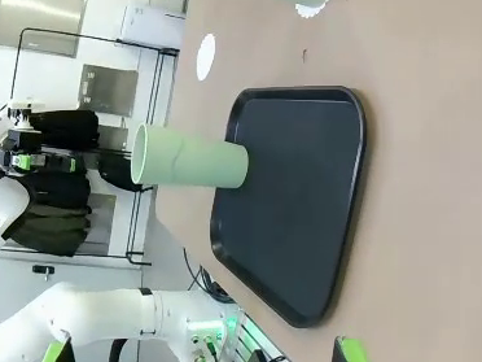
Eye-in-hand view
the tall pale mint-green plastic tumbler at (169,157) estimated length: 6.6 in
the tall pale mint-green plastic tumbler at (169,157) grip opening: 2.8 in
